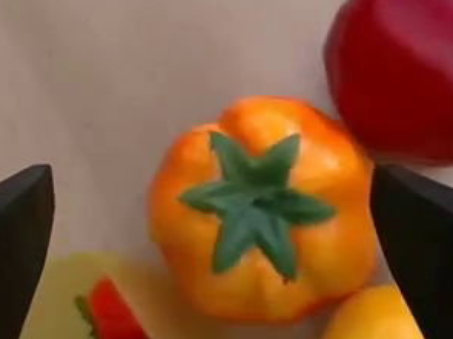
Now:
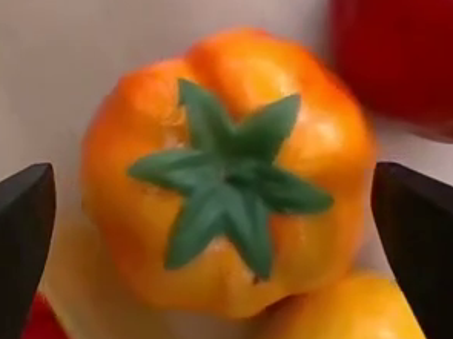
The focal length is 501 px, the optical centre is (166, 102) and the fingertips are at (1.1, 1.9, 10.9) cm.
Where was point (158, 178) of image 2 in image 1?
[199, 204]
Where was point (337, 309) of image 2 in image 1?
[363, 312]
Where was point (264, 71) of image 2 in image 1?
[274, 120]
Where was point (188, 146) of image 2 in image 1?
[220, 179]
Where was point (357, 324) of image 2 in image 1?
[380, 323]
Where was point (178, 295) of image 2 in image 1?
[225, 297]
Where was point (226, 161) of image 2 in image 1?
[251, 189]
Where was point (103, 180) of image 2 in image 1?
[161, 211]
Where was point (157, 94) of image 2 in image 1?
[196, 145]
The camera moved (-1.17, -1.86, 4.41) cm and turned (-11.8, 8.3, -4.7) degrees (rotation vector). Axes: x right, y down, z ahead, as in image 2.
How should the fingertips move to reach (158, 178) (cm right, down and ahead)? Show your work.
Match in image 1: (199, 204)
Lens distortion: small
Corrected for the turn = (199, 204) rotated by (11.8, -8.3, 4.7) degrees = (122, 99)
Parallax in y = 99 - 178 = -79 px
Pixels from centre = 99 - 102 = -3 px
Depth = (focal length * move down - pixels from centre * move ahead) / parallax = (501 * (-1.86) - (-3) * 4.41) / (-79) = (-931.86 - (-13.23)) / (-79) = -918.63 / (-79) = 11.6 cm
Right of the camera = (x - centre x) * depth / focal length = (158 - 166) * 11.6 / 501 = -0.2 cm
Down from the camera = (y - centre y) * depth / focal length = (178 - 102) * 11.6 / 501 = 1.8 cm
From the fingertips = (right, down, depth) - fingertips = (-0.2, 1.8, 11.6) - (1.1, 1.9, 10.9) = (-1.3, -0.1, 0.7) cm
Would closing now pinch that exact spot? maybe
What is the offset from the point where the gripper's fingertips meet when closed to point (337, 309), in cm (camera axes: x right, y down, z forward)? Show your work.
Match in image 1: (363, 312)
Lens distortion: small
Corrected for the turn = (363, 312) rotated by (11.8, -8.3, 4.7) degrees = (262, 204)
Parallax in y = 204 - 309 = -105 px
Pixels from centre = 204 - 102 = 102 px
Depth = (focal length * move down - pixels from centre * move ahead) / parallax = (501 * (-1.86) - 102 * 4.41) / (-105) = (-931.86 - 449.82) / (-105) = -1381.68 / (-105) = 13.2 cm
Right of the camera = (x - centre x) * depth / focal length = (337 - 166) * 13.2 / 501 = 4.5 cm
Down from the camera = (y - centre y) * depth / focal length = (309 - 102) * 13.2 / 501 = 5.5 cm
From the fingertips = (right, down, depth) - fingertips = (4.5, 5.5, 13.2) - (1.1, 1.9, 10.9) = (3.4, 3.6, 2.3) cm
Would closing now pinch that exact spot? no
